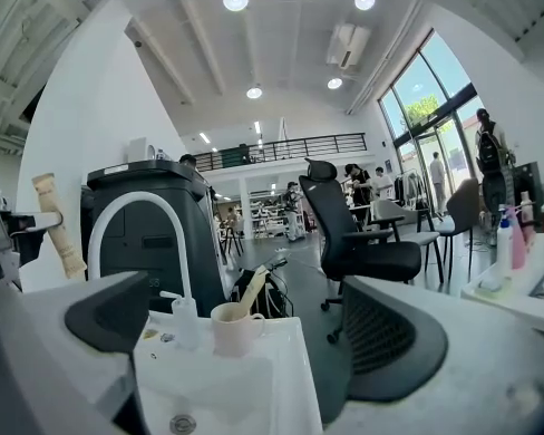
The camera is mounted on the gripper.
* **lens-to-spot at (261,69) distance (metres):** 4.32
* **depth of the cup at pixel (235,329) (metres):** 0.30
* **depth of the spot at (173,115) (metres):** 5.14
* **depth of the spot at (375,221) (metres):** 1.26
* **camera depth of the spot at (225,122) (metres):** 5.42
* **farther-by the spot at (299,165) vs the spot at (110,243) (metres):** 5.34
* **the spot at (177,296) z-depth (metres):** 0.33
